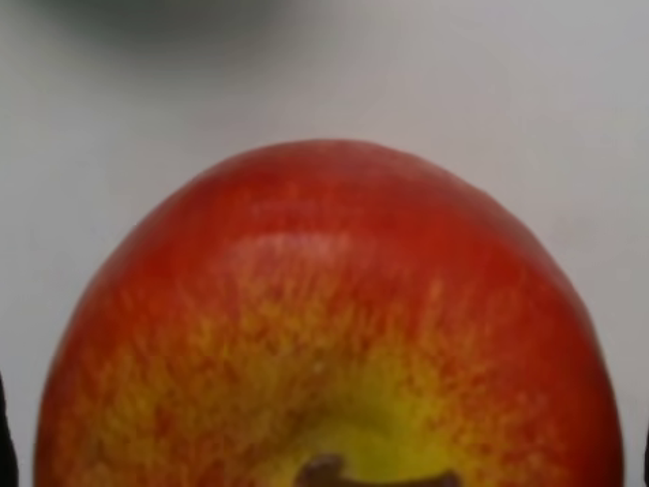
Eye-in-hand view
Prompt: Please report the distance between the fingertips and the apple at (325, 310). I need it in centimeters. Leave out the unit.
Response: 3.0

